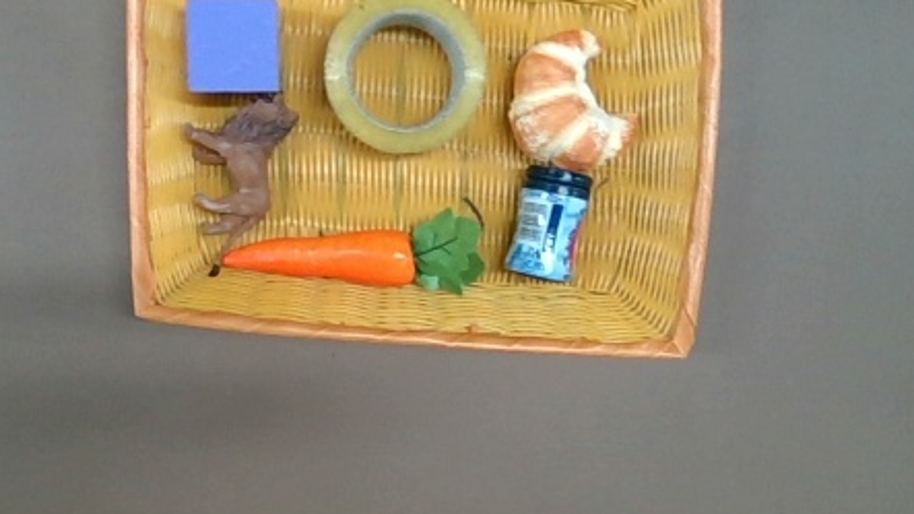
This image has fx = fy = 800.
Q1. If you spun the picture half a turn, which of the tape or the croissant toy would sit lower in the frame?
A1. the tape

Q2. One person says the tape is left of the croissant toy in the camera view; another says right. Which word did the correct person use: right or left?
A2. left

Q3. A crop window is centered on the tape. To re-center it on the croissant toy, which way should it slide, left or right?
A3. right

